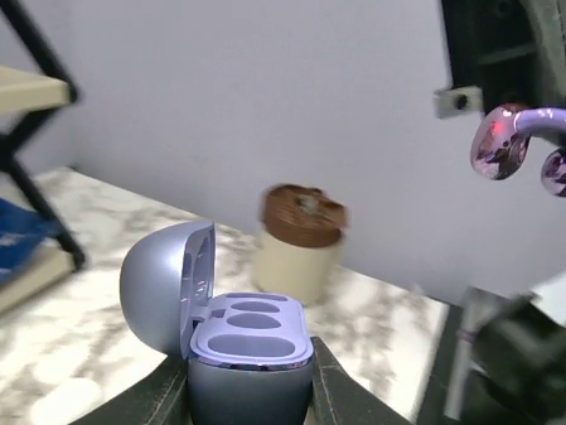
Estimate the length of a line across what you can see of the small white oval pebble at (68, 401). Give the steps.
Physical span ≈ 6.6 cm
Edge pixels: (31, 423), (97, 385)
Apparent span = √((97 − 31)² + (423 − 385)²) = 76 px
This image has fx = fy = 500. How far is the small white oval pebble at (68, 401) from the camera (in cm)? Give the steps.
Distance = focal length × physical span / apparent span = 500 × 6.6 / 76 = 43.4 cm
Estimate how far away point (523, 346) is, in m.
0.410
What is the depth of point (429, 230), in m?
0.726
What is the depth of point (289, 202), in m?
0.607
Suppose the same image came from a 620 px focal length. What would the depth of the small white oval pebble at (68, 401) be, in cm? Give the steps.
Distance = focal length × physical span / apparent span = 620 × 6.6 / 76 = 53.8 cm
